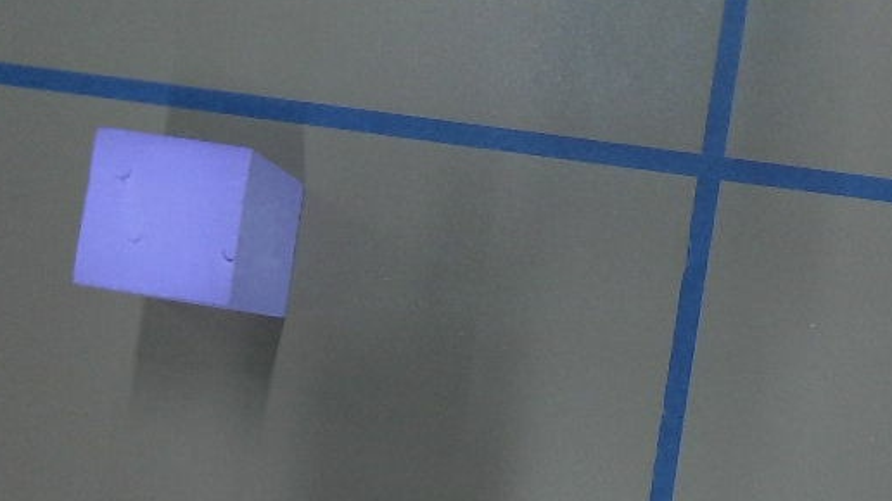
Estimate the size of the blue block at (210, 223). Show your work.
True span ≈ 8.1 cm
Opposite edges: (86, 204), (294, 237)
Apparent span = √((294 - 86)² + (237 - 204)²) = 211 px
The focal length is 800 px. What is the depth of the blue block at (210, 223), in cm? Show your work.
Distance from the camera = focal length × true span / apparent span = 800 × 8.1 / 211 = 30.7 cm
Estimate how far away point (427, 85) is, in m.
0.357
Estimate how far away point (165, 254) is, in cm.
29.7
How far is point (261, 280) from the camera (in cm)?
32.7
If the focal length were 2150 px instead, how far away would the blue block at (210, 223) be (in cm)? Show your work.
Distance from the camera = focal length × true span / apparent span = 2150 × 8.1 / 211 = 82.5 cm
